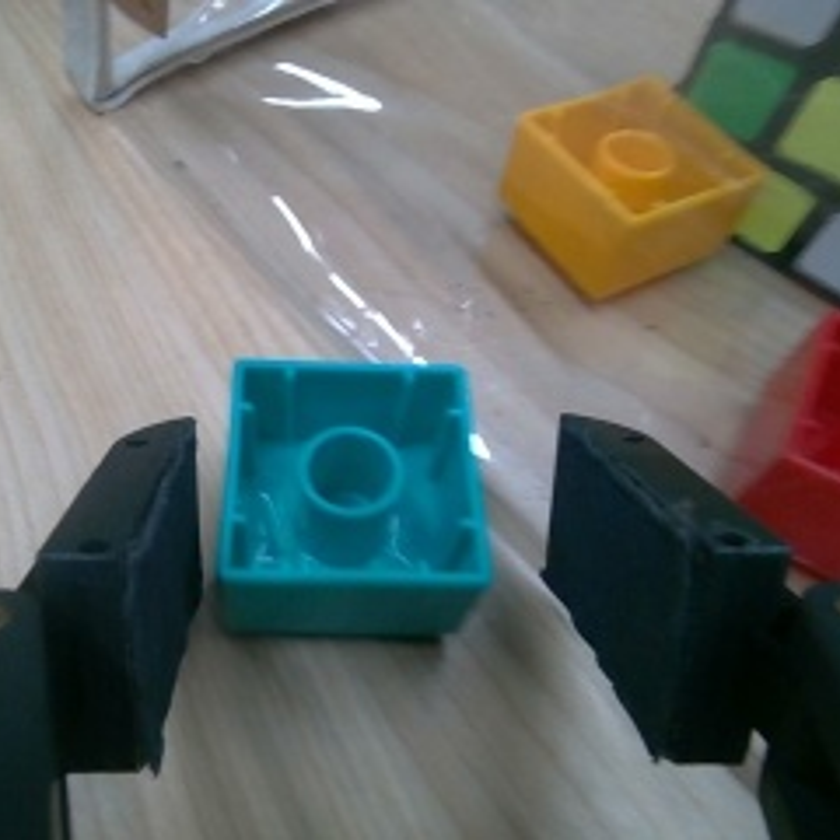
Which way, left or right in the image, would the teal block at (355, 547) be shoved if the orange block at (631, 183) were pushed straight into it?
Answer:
left
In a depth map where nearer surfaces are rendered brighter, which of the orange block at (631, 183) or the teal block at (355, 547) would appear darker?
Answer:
the orange block
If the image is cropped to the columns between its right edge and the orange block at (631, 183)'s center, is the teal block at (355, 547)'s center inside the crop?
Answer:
no
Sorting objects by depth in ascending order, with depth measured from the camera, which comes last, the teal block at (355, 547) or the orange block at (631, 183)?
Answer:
the orange block
